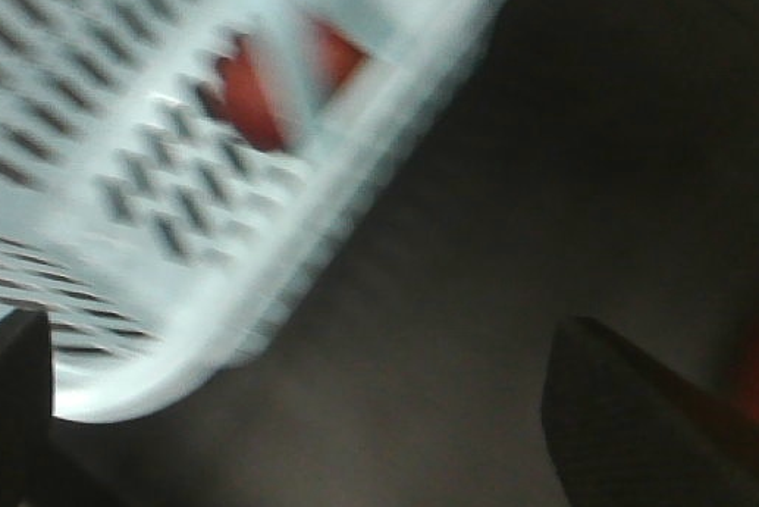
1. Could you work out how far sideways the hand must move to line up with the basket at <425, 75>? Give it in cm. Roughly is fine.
Around 4cm to the right.
